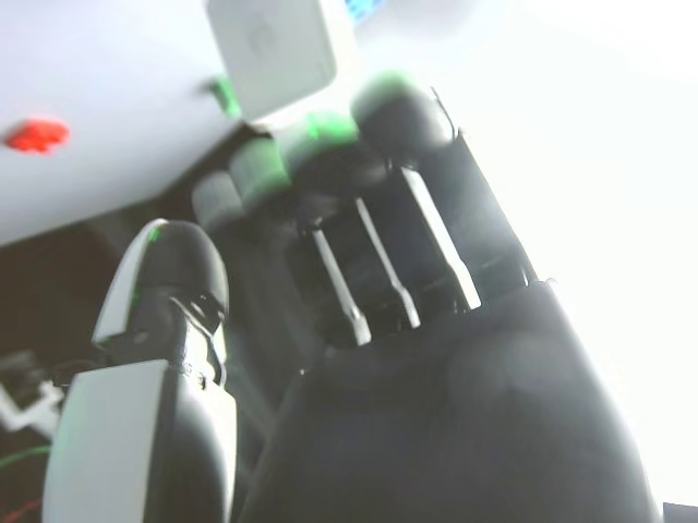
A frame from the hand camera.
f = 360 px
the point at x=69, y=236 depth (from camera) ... 25 in
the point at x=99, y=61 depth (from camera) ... 10 in
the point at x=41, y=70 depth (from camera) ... 9 in
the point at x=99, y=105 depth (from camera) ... 12 in
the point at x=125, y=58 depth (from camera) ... 11 in
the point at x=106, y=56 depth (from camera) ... 10 in
